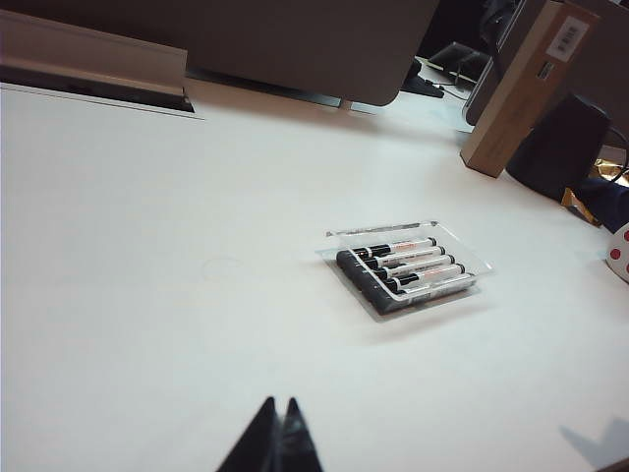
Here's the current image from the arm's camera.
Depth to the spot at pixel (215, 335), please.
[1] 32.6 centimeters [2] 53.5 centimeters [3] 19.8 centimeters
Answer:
1
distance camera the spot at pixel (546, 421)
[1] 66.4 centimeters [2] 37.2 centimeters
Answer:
2
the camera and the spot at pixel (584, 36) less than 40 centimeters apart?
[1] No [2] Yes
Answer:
1
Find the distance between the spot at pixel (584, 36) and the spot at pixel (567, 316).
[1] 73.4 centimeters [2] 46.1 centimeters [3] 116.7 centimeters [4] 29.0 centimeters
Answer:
2
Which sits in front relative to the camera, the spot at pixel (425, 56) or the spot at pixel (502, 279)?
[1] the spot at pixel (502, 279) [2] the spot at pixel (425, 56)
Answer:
1
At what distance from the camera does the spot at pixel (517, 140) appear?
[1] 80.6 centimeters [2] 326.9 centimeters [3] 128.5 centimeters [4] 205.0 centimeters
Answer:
1
